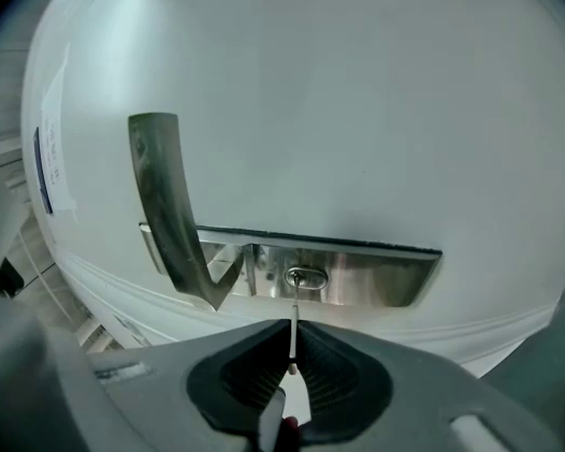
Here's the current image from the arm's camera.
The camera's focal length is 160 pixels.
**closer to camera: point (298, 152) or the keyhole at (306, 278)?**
point (298, 152)

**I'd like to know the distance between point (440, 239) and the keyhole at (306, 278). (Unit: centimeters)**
~11.8 centimeters

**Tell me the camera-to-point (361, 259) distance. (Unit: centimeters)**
~11.2 centimeters

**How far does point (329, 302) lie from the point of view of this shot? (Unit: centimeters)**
~13.7 centimeters

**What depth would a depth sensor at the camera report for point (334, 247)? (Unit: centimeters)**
~11.5 centimeters

